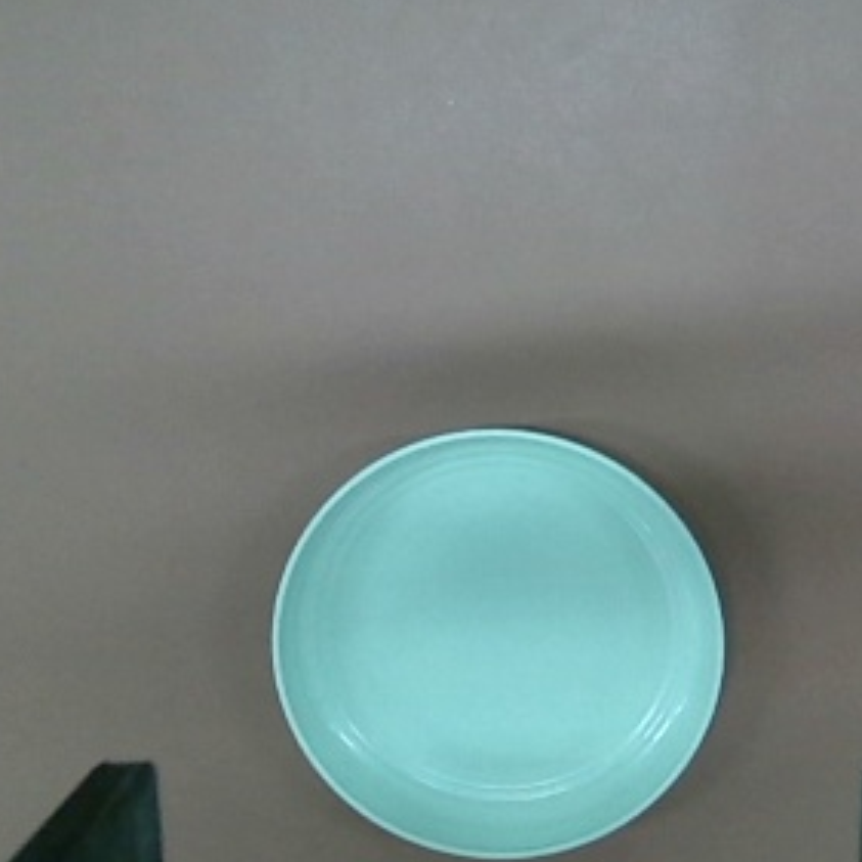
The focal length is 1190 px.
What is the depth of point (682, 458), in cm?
53.6
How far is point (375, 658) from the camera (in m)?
0.543
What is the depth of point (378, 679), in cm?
54.5
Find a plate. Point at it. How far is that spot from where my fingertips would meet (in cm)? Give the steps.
Where the fingertips would meet: at (514, 788), depth ≈ 16.4 cm
Plate: at (495, 615), depth ≈ 54.1 cm
Ahead = object depth − fingertip depth = 54.1 − 16.4 = 37.7 cm
Right of the fingertips ≈ -3.2 cm
Down from the fingertips ≈ 6.4 cm
Total distance = √(ahead² + right² + down²) = √(37.7² + (-3.2)² + 6.4²) = 38.4 cm
